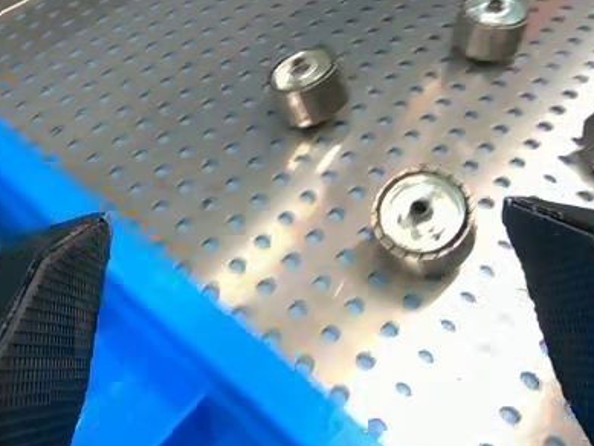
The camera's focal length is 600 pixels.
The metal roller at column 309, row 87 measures 3.5 centimeters across.
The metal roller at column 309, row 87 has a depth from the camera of 29.3 centimeters.
